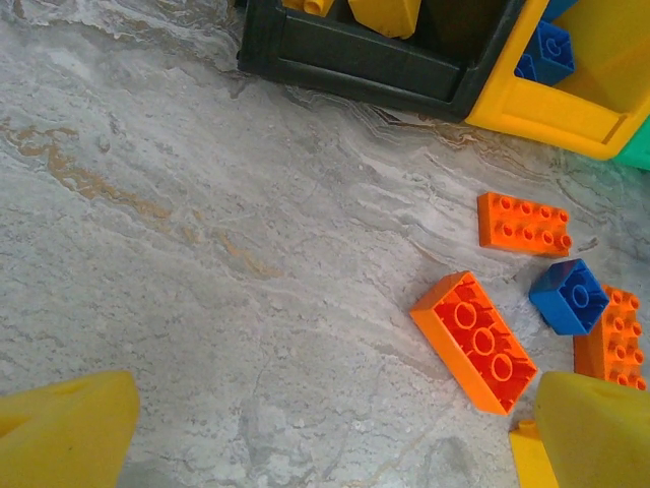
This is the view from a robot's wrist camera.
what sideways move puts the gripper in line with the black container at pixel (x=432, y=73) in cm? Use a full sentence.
Centering the tool tip on the black container calls for a sideways translation of 4.7 cm to the right.
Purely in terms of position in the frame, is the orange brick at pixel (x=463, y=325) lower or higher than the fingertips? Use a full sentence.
In the frame, the orange brick at pixel (x=463, y=325) appears higher than the fingertips.
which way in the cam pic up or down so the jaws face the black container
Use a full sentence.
In the camera picture, the jaws need to travel toward the black container by going up.
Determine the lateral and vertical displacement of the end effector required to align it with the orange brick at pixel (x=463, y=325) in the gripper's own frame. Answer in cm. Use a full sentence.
The sideways and vertical offset from the gripper's axis to the orange brick at pixel (x=463, y=325) is 6.2 cm to the right and 4.6 cm down.
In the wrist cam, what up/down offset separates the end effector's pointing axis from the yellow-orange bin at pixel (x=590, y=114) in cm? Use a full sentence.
In the wrist camera image, the vertical offset of the yellow-orange bin from the gripper's pointing line is 4.1 cm up.
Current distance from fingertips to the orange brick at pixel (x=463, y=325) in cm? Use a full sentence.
Distance from the claw tips to the orange brick at pixel (x=463, y=325) is estimated at 11.6 cm.
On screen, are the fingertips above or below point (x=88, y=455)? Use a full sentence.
In the 2D image, the fingertips are above point (x=88, y=455).
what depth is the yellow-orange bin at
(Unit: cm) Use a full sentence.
The camera is separated from the yellow-orange bin by 23.2 cm.
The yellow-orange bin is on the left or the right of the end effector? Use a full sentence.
For alignment with the yellow-orange bin, the direction of travel is right.
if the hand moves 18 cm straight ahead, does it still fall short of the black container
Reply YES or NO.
NO
